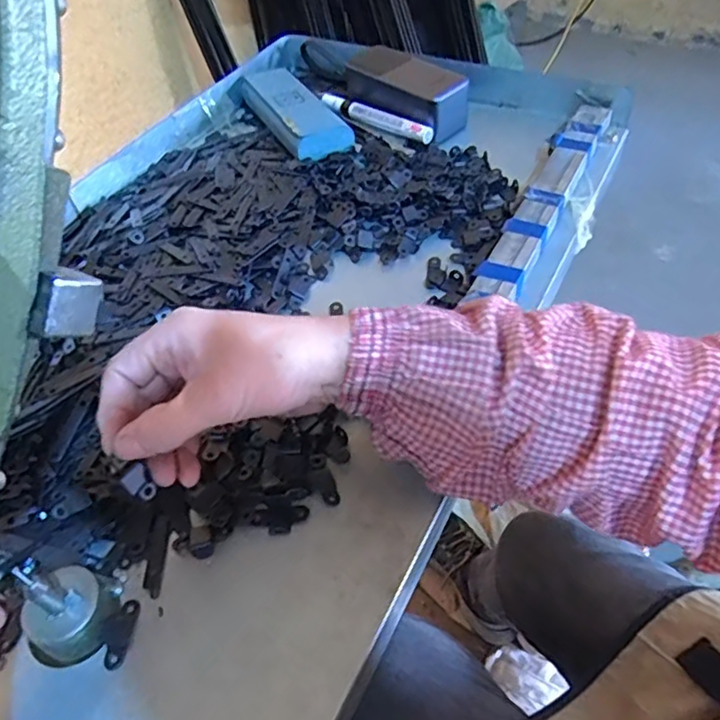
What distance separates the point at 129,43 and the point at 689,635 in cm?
145.0

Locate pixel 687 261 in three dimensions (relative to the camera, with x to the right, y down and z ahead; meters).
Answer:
(0.886, -0.267, 1.652)

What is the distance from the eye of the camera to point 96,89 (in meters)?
1.261

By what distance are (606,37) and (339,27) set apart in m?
1.358

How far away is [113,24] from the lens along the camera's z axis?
1275mm

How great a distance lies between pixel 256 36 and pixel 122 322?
4.867 feet

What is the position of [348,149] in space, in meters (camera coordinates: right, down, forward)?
(-0.011, -0.206, 0.598)

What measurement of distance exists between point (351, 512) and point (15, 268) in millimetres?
228

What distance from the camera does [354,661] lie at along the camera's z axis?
0.306m

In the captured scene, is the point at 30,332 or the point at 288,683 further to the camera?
the point at 288,683

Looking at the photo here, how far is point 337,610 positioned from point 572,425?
15.5 centimetres

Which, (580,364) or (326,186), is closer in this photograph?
(580,364)

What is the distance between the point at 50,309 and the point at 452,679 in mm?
430

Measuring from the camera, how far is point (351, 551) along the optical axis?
34.1 centimetres

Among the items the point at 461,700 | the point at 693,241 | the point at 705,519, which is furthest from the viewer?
the point at 693,241

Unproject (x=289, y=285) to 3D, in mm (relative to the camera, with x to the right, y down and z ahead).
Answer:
(-55, -59, 479)

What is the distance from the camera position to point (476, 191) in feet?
1.738

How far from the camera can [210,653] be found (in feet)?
1.028

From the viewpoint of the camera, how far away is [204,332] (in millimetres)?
303

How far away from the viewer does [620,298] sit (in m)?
1.780

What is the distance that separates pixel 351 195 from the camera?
1.742 feet

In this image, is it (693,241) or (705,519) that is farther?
(693,241)

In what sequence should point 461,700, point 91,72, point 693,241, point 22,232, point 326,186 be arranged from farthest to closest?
1. point 693,241
2. point 91,72
3. point 326,186
4. point 461,700
5. point 22,232
